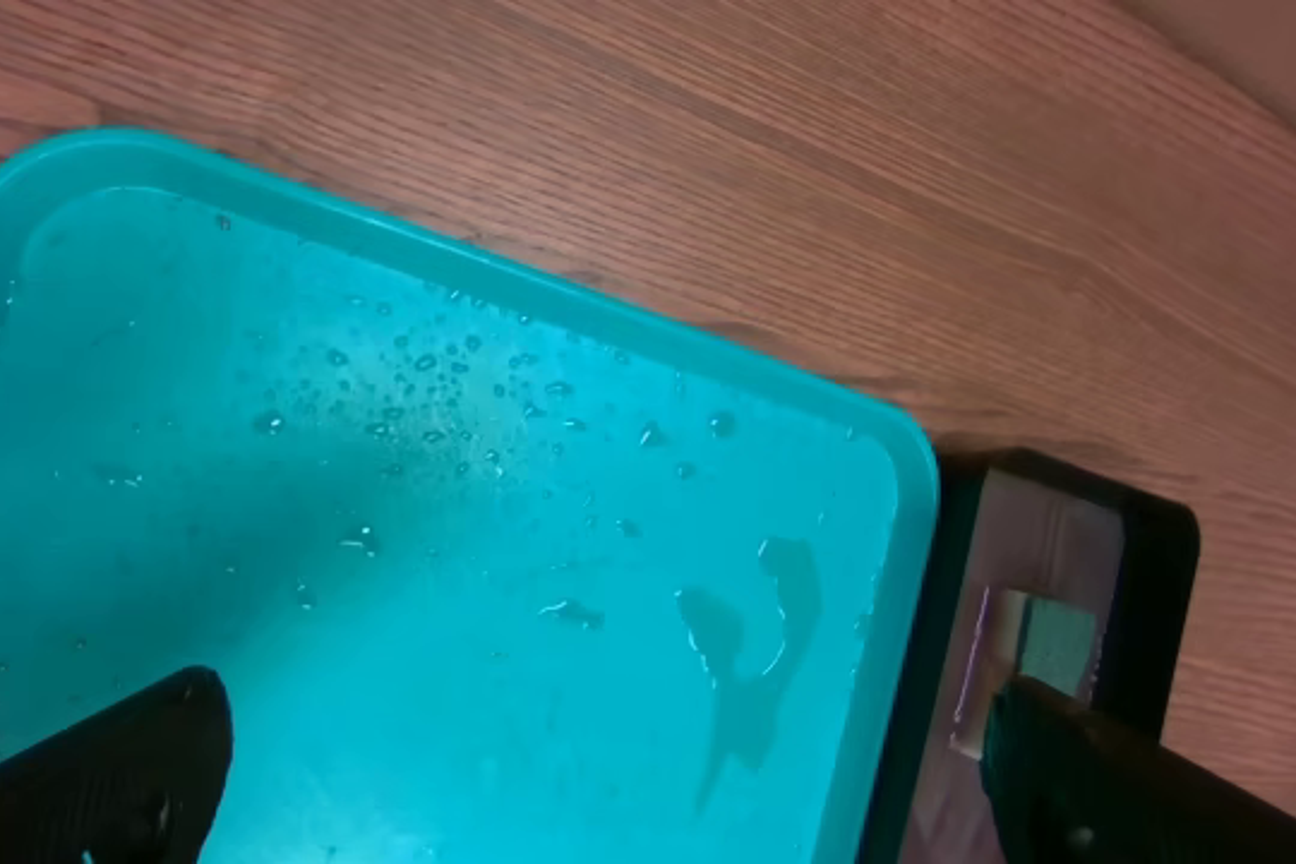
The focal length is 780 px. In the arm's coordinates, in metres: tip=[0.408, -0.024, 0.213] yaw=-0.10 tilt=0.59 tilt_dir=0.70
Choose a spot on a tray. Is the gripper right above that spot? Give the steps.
Tray: at (303, 454)
Going straight down, the gripper lands at: (362, 500)
Error right in the picture: about -0.020 m
Error up in the picture: about 0.018 m
Picture right, in the arm's axes = (cos(yaw), sin(yaw)) = (cos(-0.10), sin(-0.10)) = (0.995, -0.100)
Picture up, in the arm's axes = (-sin(yaw), cos(yaw)) = (0.100, 0.995)
Move = error right * picture right + error up * picture up = -0.020 * (0.995, -0.100) + 0.018 * (0.100, 0.995) = (-0.018, 0.020) m
Target = tip + move = (0.408, -0.024) + (-0.018, 0.020) = (0.390, -0.004) m
Length of the move = sqrt((-0.018)^2 + 0.020^2) = 0.027 m
Lined up (within 0.02 m)? 0.027 >= 0.02, so no
